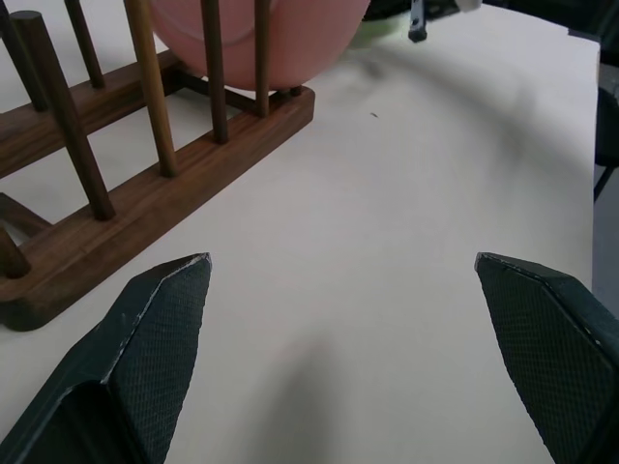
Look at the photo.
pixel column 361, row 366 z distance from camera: 0.15 m
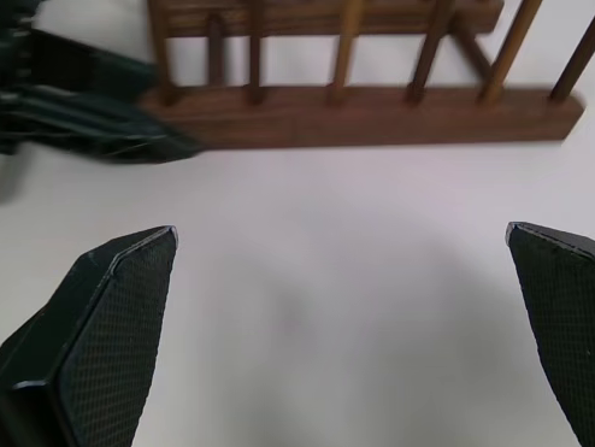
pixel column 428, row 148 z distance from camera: 0.23 m
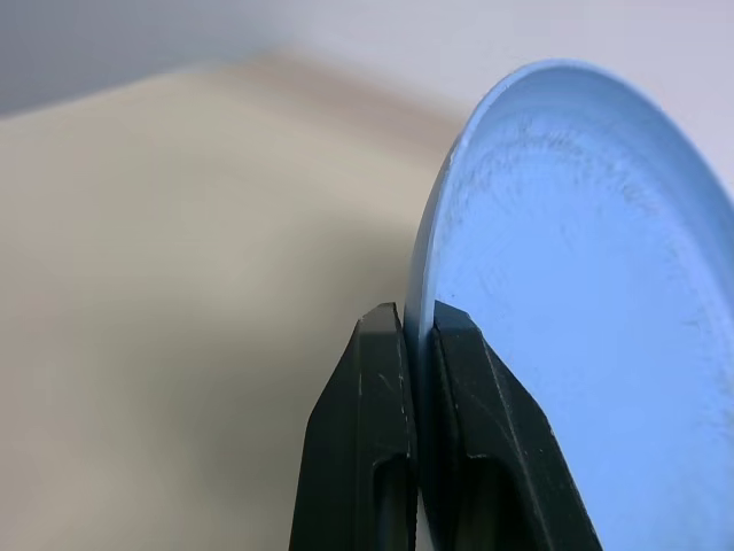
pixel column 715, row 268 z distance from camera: 0.20 m
